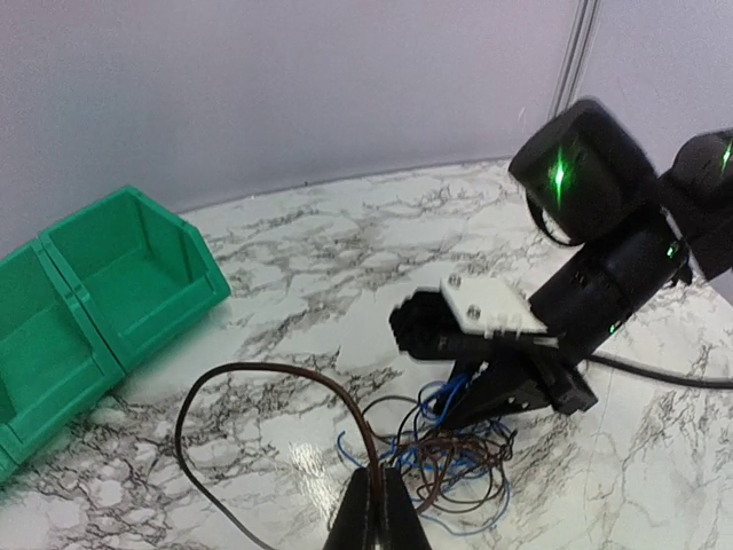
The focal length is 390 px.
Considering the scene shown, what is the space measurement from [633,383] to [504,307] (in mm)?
240

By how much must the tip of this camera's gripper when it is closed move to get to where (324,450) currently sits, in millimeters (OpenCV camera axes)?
(-37, 69, 170)

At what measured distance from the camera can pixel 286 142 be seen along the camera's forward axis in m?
0.507

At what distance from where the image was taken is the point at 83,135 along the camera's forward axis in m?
0.352

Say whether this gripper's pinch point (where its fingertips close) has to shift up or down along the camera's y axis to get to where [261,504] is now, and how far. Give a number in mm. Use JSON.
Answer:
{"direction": "down", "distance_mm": 98}

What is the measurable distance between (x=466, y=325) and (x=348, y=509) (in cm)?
12.4

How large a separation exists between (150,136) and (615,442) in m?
0.602

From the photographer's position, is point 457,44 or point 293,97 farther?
point 457,44

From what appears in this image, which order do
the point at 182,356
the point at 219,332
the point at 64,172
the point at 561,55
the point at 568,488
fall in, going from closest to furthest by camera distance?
the point at 568,488 < the point at 182,356 < the point at 219,332 < the point at 64,172 < the point at 561,55

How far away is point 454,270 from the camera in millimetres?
428

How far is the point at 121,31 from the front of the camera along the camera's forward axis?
0.302 meters

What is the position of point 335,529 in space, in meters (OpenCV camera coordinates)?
(-0.008, 0.048, 0.065)

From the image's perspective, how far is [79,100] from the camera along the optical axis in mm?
324

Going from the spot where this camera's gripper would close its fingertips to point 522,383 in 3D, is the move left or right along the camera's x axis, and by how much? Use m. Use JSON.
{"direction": "right", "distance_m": 0.086}

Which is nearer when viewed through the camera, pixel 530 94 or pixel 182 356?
pixel 182 356

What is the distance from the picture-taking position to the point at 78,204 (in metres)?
0.400

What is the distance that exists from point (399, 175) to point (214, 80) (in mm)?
307

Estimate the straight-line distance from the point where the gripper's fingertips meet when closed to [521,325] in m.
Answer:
0.144

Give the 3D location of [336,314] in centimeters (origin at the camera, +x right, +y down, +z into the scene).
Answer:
(-3.5, 3.0, 36.3)

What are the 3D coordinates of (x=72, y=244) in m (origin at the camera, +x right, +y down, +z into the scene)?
(-0.314, -0.040, 0.318)

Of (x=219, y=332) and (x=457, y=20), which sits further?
(x=457, y=20)

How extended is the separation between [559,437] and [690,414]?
0.179m

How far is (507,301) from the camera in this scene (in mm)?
219

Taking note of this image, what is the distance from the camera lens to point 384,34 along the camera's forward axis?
1.506 feet

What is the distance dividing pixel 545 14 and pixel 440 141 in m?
0.326

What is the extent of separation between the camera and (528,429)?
0.944ft

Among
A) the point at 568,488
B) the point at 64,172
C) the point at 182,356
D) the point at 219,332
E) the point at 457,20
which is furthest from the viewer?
the point at 457,20
